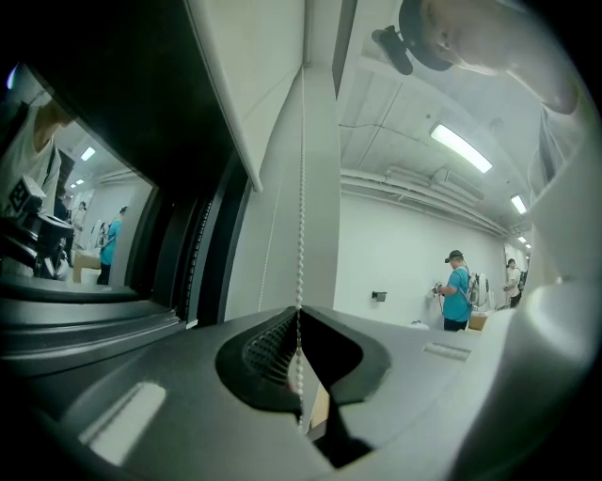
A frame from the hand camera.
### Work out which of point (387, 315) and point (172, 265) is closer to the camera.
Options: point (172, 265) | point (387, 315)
point (172, 265)

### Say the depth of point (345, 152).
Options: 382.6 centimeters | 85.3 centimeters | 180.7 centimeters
180.7 centimeters

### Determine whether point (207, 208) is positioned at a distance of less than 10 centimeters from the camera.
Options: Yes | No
No

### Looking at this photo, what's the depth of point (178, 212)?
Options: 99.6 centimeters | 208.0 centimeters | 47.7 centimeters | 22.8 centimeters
22.8 centimeters

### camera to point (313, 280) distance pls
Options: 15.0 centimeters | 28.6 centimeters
28.6 centimeters

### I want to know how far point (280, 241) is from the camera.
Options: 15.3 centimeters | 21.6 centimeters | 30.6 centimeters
30.6 centimeters

